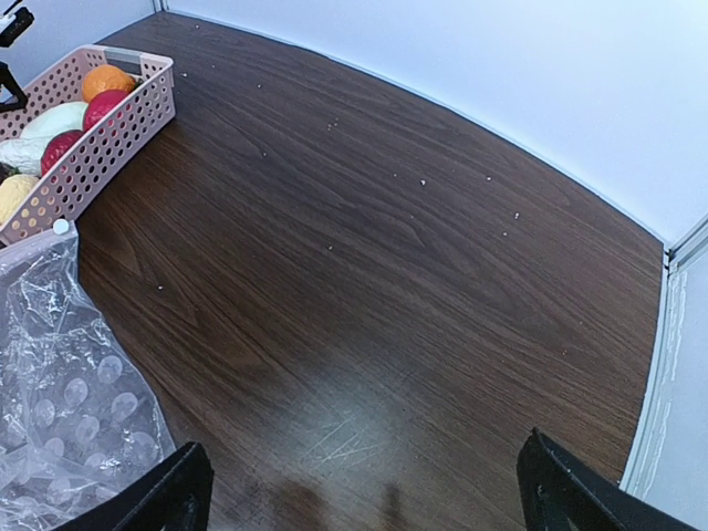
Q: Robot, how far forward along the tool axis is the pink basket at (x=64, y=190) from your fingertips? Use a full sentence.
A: Looking down the gripper's axis, the fingertips are behind the pink basket at (x=64, y=190) by 24.5 centimetres.
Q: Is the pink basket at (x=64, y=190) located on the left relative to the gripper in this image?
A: Yes.
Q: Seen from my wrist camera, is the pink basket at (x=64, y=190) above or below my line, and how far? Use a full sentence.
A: In the tool frame, the up-or-down offset from the tool line to the pink basket at (x=64, y=190) is 3.5 centimetres up.
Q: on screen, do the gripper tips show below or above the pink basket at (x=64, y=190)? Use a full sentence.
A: In the photo, the gripper tips are below the pink basket at (x=64, y=190).
